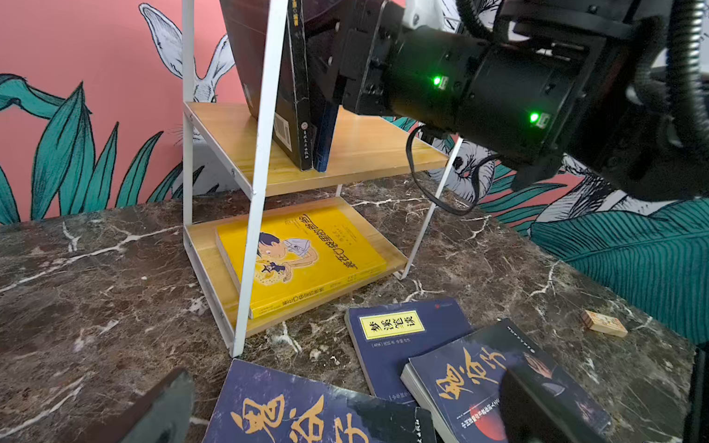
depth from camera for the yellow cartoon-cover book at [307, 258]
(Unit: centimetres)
Approx. 44.0cm
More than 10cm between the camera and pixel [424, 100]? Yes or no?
Yes
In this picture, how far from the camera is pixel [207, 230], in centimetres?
Approx. 45.2cm
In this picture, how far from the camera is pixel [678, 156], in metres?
Approx. 0.154m
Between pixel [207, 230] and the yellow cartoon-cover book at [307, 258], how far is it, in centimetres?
Approx. 15.3cm
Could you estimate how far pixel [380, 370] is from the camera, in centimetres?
Approx. 38.9cm
